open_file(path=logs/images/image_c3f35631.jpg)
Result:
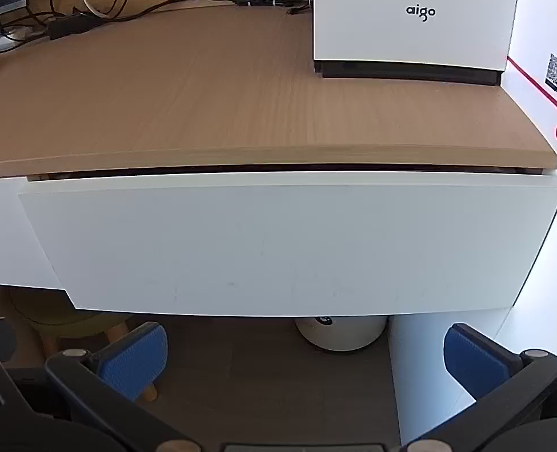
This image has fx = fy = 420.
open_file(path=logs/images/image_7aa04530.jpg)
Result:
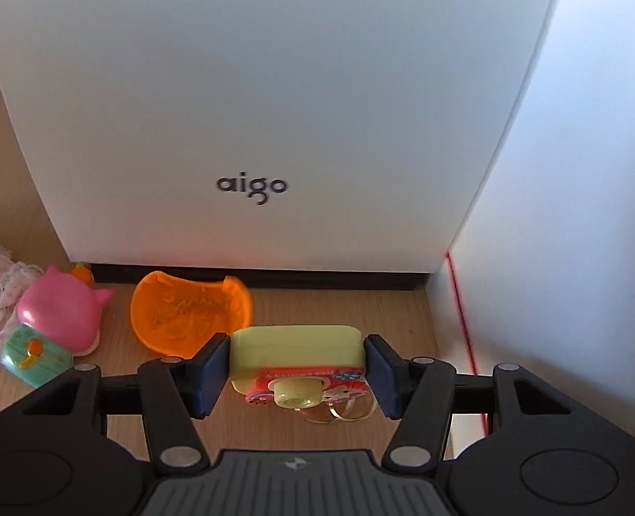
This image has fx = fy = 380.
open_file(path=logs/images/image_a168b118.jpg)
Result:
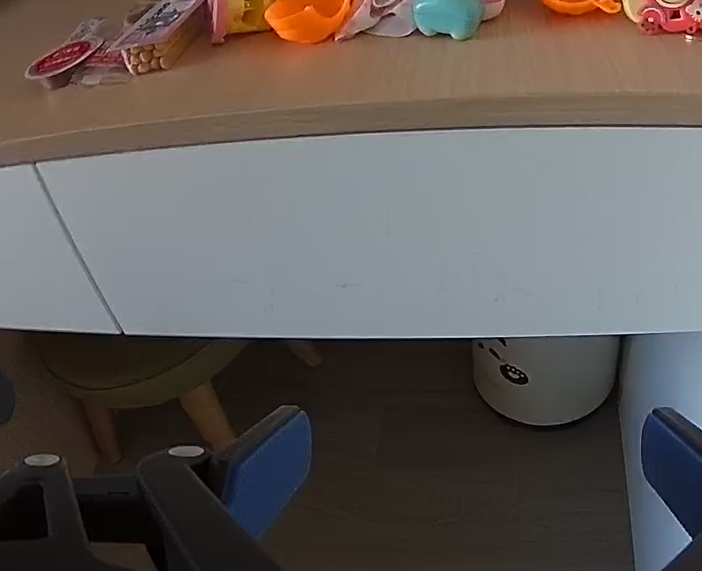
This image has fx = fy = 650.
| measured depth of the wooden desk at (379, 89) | 35 centimetres |
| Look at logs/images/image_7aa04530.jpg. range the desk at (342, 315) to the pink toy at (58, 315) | 16 centimetres |
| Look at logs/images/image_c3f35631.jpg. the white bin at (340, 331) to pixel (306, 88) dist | 76 centimetres |
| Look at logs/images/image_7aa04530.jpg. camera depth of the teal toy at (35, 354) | 15 centimetres |
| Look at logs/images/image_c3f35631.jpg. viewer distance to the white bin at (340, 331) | 105 centimetres |
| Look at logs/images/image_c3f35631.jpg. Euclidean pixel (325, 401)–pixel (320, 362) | 12 centimetres |
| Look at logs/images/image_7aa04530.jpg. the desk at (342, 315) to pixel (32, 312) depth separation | 7 centimetres |
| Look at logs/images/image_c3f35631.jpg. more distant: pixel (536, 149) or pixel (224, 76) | pixel (224, 76) |
